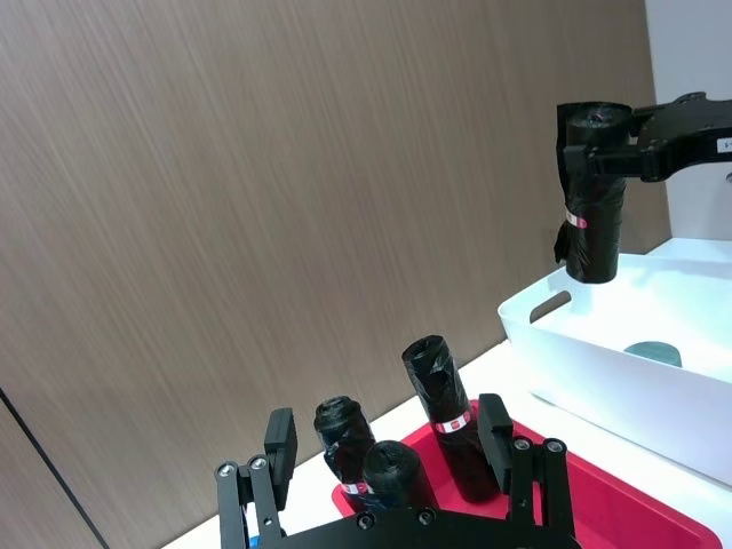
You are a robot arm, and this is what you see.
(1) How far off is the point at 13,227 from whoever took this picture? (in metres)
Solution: 0.416 metres
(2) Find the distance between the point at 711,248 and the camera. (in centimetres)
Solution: 76.5 centimetres
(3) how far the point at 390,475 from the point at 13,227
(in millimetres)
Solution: 407 millimetres
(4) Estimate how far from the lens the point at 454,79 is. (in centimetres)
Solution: 59.8 centimetres
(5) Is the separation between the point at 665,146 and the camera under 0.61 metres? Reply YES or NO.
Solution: YES
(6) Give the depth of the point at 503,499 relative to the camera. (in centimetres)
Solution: 42.1 centimetres
